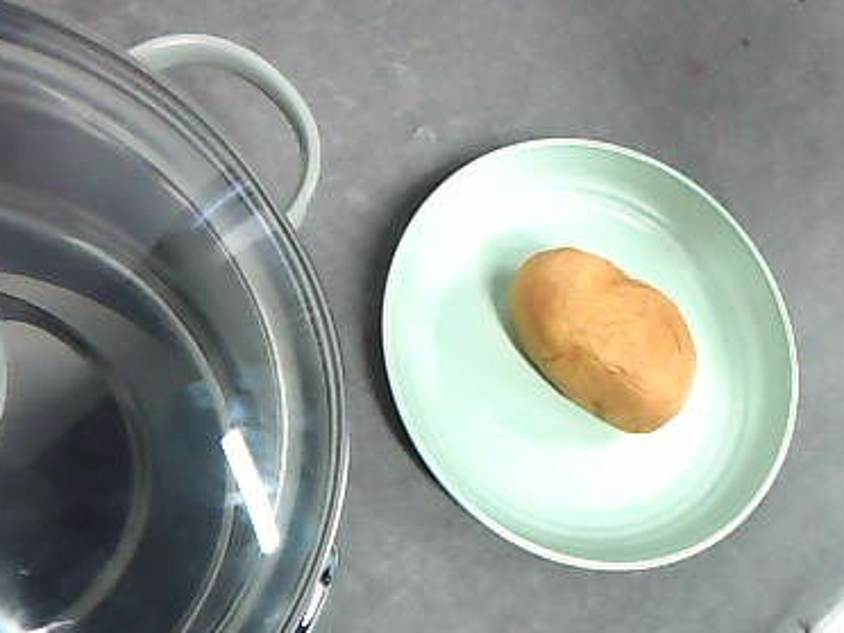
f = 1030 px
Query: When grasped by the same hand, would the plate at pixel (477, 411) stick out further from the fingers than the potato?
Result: Yes
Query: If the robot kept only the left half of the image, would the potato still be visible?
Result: No
